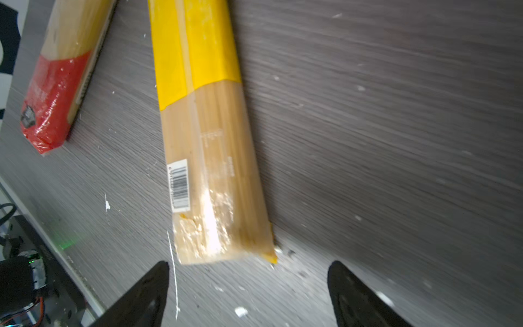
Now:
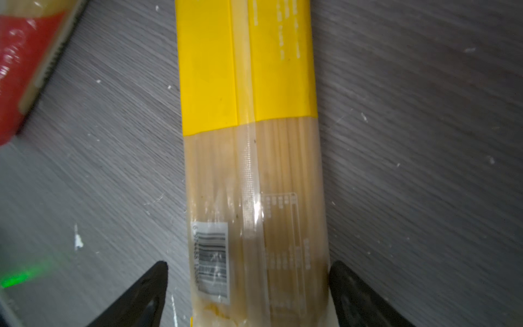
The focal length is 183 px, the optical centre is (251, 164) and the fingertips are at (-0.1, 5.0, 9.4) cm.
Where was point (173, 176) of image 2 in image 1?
[162, 146]
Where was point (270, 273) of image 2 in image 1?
[210, 183]
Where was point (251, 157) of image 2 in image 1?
[194, 112]
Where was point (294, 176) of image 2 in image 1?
[220, 118]
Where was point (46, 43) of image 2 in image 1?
[80, 73]
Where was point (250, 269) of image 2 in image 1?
[198, 182]
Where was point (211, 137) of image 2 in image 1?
[174, 107]
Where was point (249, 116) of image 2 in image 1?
[191, 87]
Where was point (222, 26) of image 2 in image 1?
[173, 36]
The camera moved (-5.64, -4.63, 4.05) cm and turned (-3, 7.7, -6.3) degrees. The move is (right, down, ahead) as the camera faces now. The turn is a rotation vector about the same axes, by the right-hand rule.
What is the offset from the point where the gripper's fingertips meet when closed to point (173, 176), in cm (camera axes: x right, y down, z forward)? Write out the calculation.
Same point in image 1: (162, 146)
Lens distortion: small
With the camera's turn undone = (162, 146) rotated by (3, -7.7, 6.3) degrees = (132, 122)
Parallax in y = 122 - 176 = -54 px
Pixels from centre = 122 - 164 = -42 px
Depth = (focal length * move down - pixels from centre * move ahead) / parallax = (183 * (-4.63) - (-42) * 4.05) / (-54) = (-847.29 - (-170.1)) / (-54) = -677.19 / (-54) = 12.5 cm
Right of the camera = (x - centre x) * depth / focal length = (173 - 251) * 12.5 / 183 = -5.3 cm
Down from the camera = (y - centre y) * depth / focal length = (176 - 164) * 12.5 / 183 = 0.8 cm
Offset = (right, down, depth) - fingertips = (-5.3, 0.8, 12.5) - (-0.1, 5.0, 9.4) = (-5.2, -4.2, 3.1) cm
Between the fingers? no
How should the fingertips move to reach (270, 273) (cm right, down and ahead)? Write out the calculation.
Same point in image 1: (210, 183)
Lens distortion: small
With the camera's turn undone = (210, 183) rotated by (3, -7.7, 6.3) degrees = (182, 168)
Parallax in y = 168 - 273 = -105 px
Pixels from centre = 168 - 164 = 4 px
Depth = (focal length * move down - pixels from centre * move ahead) / parallax = (183 * (-4.63) - 4 * 4.05) / (-105) = (-847.29 - 16.2) / (-105) = -863.49 / (-105) = 8.2 cm
Right of the camera ~ 0.8 cm
Down from the camera ~ 4.6 cm
Offset = (right, down, depth) - fingertips = (0.8, 4.6, 8.2) - (-0.1, 5.0, 9.4) = (0.9, -0.4, -1.2) cm
Between the fingers? yes
